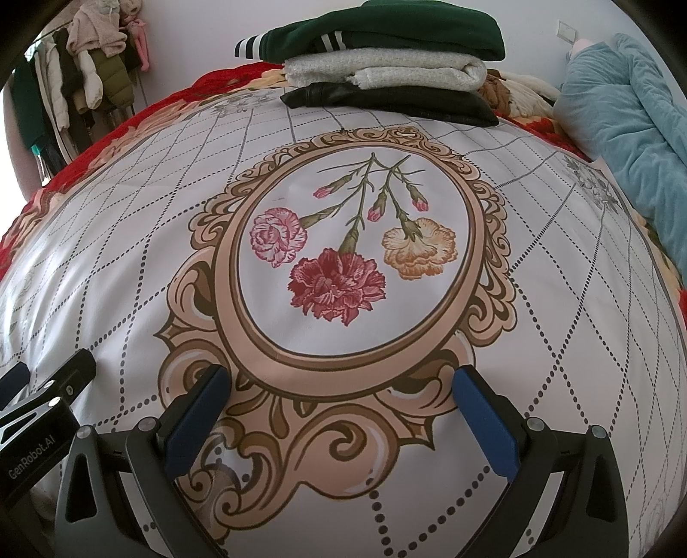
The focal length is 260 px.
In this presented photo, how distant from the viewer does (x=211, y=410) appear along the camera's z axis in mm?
90

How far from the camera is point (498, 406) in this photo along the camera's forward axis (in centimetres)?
7.0

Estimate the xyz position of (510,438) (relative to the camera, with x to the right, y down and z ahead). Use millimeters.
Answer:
(49, 43, 54)

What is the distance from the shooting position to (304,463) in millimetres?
97

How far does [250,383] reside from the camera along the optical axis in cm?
11.9

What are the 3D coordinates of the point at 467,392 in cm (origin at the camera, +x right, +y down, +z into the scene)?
(5.3, 4.3, 9.2)

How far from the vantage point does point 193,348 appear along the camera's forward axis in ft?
0.424

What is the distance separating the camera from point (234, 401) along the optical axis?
0.114 m

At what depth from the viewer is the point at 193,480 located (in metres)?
0.086

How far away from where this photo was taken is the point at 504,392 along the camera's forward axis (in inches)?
4.46
